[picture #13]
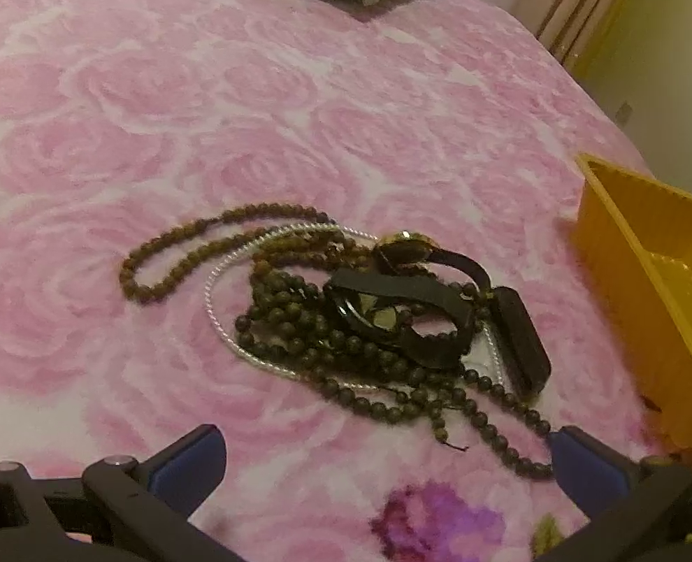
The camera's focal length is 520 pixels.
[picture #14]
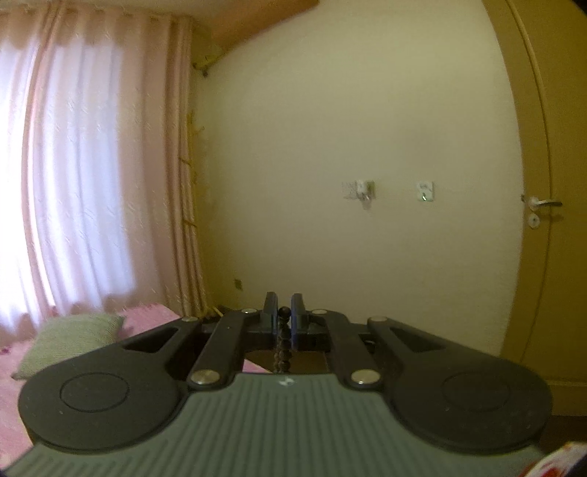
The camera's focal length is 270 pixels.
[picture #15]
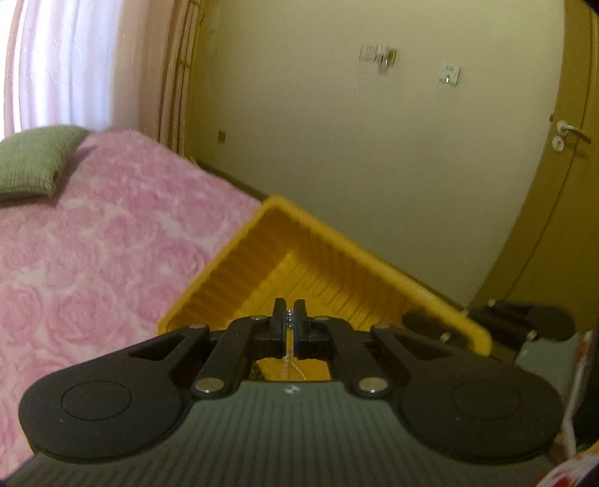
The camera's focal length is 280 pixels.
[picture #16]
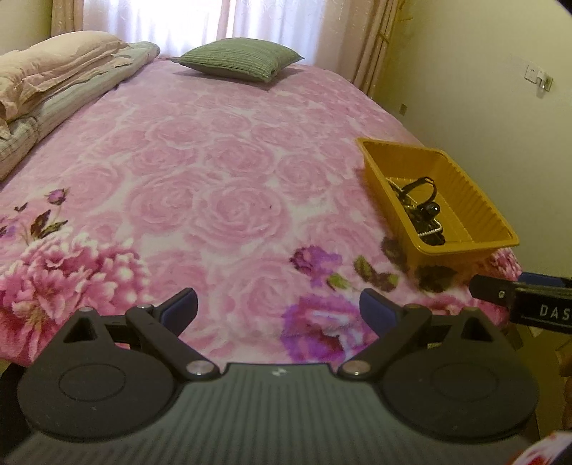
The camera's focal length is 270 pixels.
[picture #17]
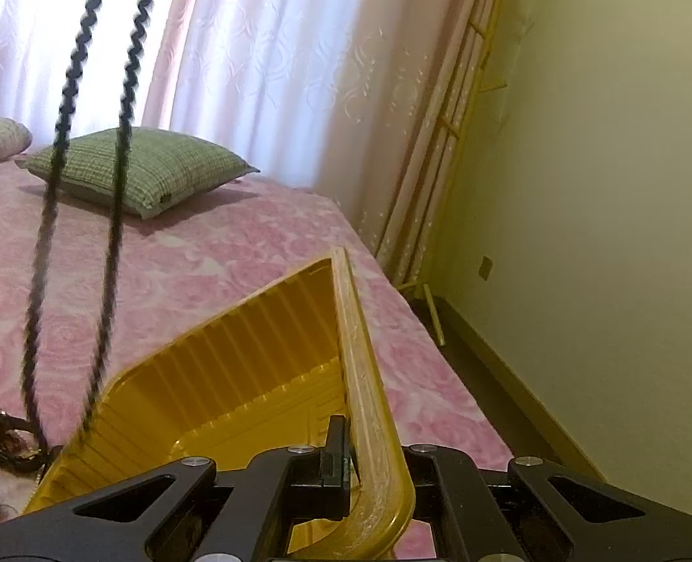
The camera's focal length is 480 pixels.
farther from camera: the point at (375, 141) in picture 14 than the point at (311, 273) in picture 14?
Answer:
No
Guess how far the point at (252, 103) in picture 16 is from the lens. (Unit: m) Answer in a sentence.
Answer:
The estimated depth of the point at (252, 103) in picture 16 from the camera is 0.706 metres.
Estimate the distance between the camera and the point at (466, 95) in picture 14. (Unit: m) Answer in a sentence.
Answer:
The point at (466, 95) in picture 14 has a depth from the camera of 0.889 metres.
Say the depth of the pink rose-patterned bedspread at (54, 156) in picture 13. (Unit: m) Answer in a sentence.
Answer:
The distance between the camera and the pink rose-patterned bedspread at (54, 156) in picture 13 comes out to 0.290 metres.
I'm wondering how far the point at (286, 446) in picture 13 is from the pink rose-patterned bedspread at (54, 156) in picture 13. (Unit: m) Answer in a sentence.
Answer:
A straight line from the pink rose-patterned bedspread at (54, 156) in picture 13 to the point at (286, 446) in picture 13 would be 0.235 metres long.
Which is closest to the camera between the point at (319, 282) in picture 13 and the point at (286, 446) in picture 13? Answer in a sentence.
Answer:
Weighing the point at (319, 282) in picture 13 against the point at (286, 446) in picture 13 for camera distance, the nearer is the point at (286, 446) in picture 13.
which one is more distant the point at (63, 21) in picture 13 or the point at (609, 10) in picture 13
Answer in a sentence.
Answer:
Measured from the camera, the farther of the point at (63, 21) in picture 13 and the point at (609, 10) in picture 13 is the point at (609, 10) in picture 13.
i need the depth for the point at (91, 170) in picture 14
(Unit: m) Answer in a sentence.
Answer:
The depth at the point at (91, 170) in picture 14 is 1.420 metres.
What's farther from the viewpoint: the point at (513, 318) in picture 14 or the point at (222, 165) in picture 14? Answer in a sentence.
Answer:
Depth comparison of the point at (513, 318) in picture 14 and the point at (222, 165) in picture 14: the farther is the point at (222, 165) in picture 14.
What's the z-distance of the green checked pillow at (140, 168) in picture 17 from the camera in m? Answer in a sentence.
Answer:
From the look of it, the green checked pillow at (140, 168) in picture 17 is 0.866 metres from the camera.
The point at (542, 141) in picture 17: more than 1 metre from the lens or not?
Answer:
Yes
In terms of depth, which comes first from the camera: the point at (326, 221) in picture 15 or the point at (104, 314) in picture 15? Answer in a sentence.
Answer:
Of the point at (326, 221) in picture 15 and the point at (104, 314) in picture 15, the shallower in depth is the point at (104, 314) in picture 15.
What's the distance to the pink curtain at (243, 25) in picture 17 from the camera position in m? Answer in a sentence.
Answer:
The distance from the camera to the pink curtain at (243, 25) in picture 17 is 1.688 metres.
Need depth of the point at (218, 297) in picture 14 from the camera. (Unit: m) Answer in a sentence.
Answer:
The image puts the point at (218, 297) in picture 14 at a depth of 2.303 metres.
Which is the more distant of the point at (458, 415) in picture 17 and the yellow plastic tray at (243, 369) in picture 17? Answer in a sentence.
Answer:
For the point at (458, 415) in picture 17 versus the yellow plastic tray at (243, 369) in picture 17, the deeper object is the point at (458, 415) in picture 17.
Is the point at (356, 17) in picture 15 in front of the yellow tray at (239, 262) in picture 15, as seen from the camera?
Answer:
No
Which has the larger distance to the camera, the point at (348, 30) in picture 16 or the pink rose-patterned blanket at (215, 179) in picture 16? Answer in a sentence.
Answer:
Between the point at (348, 30) in picture 16 and the pink rose-patterned blanket at (215, 179) in picture 16, the greater distance from the camera belongs to the point at (348, 30) in picture 16.
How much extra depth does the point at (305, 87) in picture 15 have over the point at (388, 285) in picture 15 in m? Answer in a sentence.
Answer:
The additional distance from the camera to the point at (305, 87) in picture 15, beyond the point at (388, 285) in picture 15, is 1.121 metres.
